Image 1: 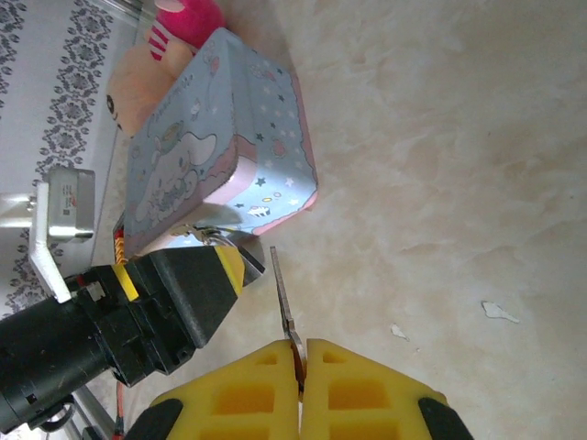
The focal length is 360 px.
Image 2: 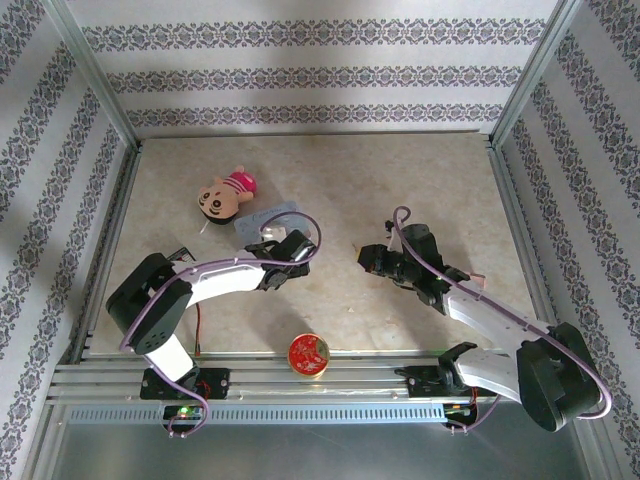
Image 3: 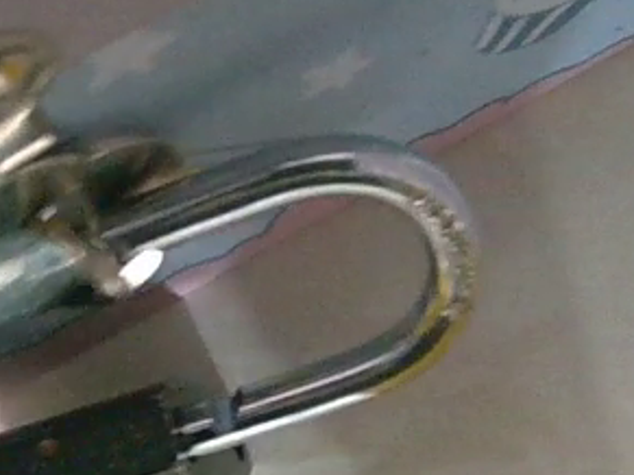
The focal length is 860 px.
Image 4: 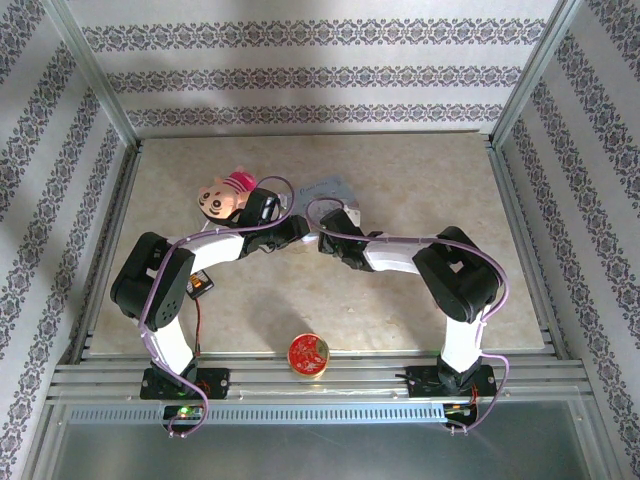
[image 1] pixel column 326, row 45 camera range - 283 mm.
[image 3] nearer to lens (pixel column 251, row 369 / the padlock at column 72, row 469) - The padlock at column 72, row 469.
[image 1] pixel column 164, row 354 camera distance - 190 mm.
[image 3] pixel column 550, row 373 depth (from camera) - 102 mm.
